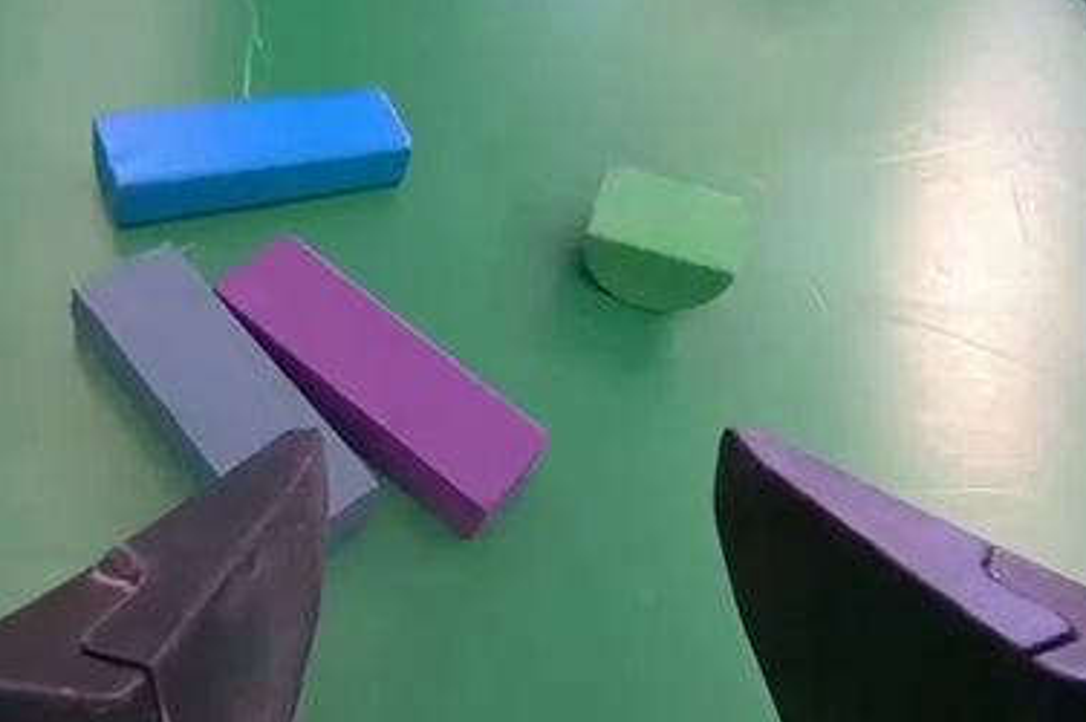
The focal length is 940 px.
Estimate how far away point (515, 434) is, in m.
0.195
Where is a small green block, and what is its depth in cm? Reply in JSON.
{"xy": [659, 238], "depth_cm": 23.6}
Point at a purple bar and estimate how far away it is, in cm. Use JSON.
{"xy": [376, 382], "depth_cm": 19.5}
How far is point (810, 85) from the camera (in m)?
0.342
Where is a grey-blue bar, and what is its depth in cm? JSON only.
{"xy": [197, 371], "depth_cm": 18.7}
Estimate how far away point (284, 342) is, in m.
0.197
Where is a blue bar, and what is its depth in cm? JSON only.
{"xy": [252, 145], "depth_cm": 23.1}
